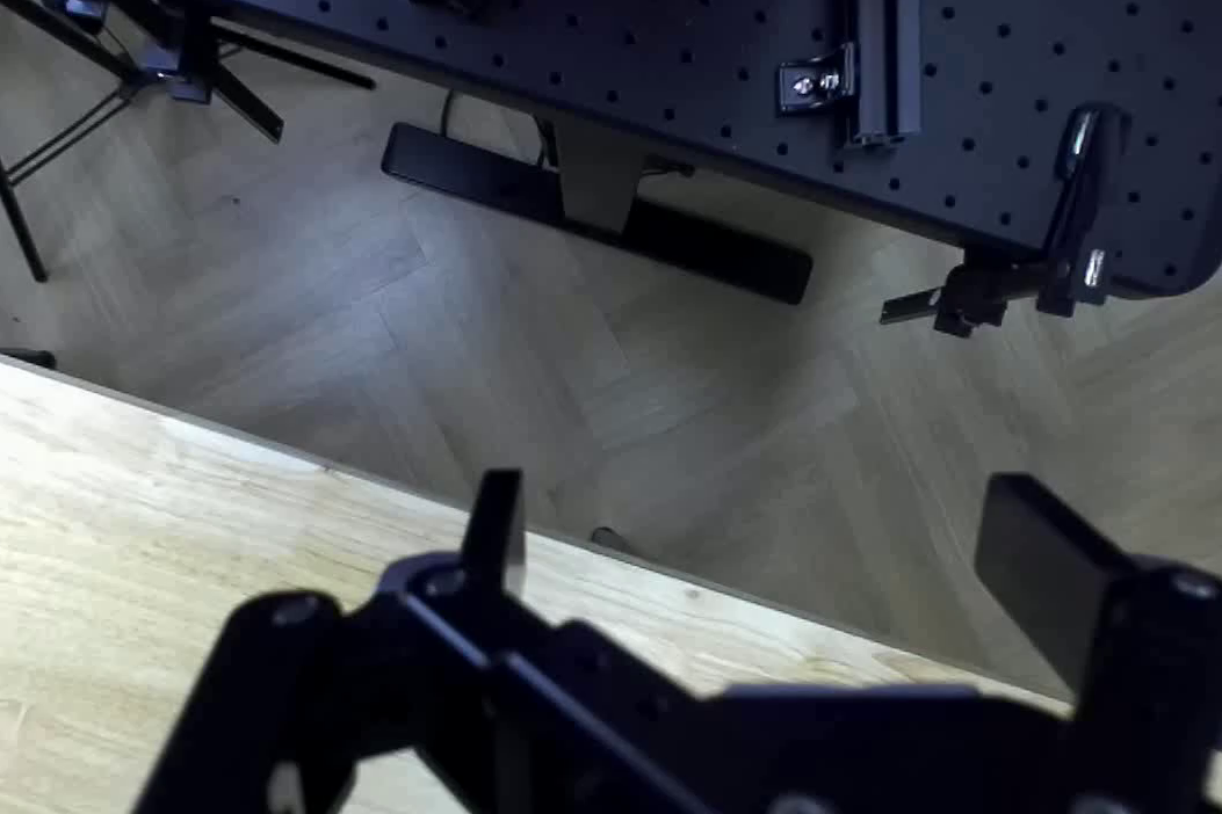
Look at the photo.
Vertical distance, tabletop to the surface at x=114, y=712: 0 mm.
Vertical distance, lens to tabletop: 510 mm.
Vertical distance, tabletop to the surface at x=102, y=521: 0 mm.
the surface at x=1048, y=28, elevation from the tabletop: 68 mm.
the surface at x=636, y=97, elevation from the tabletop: 55 mm.
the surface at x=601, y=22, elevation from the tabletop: 57 mm.
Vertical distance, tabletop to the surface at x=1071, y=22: 69 mm.
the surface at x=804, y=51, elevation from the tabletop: 63 mm.
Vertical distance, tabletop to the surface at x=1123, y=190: 69 mm.
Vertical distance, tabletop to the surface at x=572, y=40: 55 mm.
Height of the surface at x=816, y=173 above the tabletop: 56 mm.
